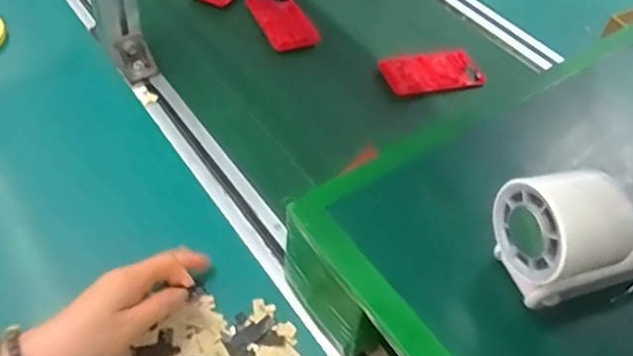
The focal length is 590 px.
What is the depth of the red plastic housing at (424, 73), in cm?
72.4
